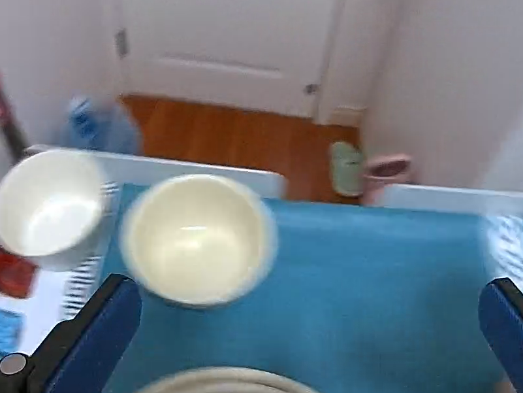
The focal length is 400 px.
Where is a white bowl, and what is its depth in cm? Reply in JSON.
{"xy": [196, 238], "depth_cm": 36.0}
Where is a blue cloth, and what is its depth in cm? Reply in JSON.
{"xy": [363, 312], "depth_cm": 38.0}
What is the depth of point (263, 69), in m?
1.466
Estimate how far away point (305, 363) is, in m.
0.337
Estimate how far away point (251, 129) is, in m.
1.679
